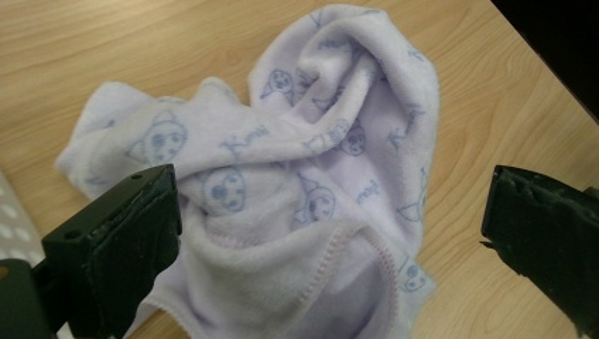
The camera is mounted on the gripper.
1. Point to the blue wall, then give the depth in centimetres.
I don't see any blue wall in this image.
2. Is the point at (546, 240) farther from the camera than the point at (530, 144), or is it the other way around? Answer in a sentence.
Seen from the camera, of the point at (546, 240) and the point at (530, 144) the further one is the point at (530, 144).
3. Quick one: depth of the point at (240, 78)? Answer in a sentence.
From where the picture was taken, the point at (240, 78) is about 24 centimeters away.
